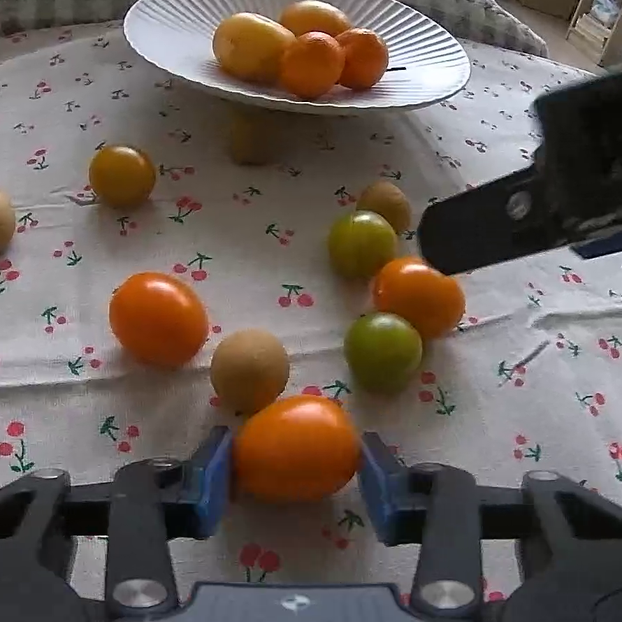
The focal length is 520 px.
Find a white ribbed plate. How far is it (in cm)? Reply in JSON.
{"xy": [172, 25], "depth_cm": 28.1}
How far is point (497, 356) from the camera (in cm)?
20.4
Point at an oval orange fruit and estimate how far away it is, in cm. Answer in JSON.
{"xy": [413, 290], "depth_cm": 18.6}
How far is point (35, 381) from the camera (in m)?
0.167
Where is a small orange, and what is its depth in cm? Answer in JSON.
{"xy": [156, 315], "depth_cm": 16.6}
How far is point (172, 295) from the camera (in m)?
0.169
